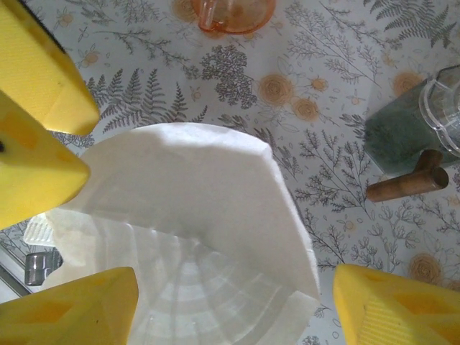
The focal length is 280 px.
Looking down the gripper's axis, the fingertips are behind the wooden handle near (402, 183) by 0.151 m.
